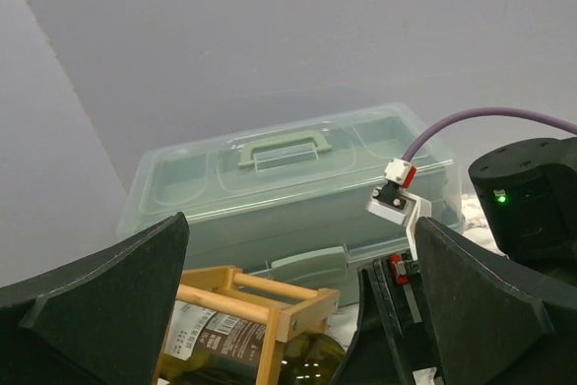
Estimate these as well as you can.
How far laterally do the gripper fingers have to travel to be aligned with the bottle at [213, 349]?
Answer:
Left by 7.3 centimeters.
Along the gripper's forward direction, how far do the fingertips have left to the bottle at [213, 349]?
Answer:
About 0.6 centimeters.
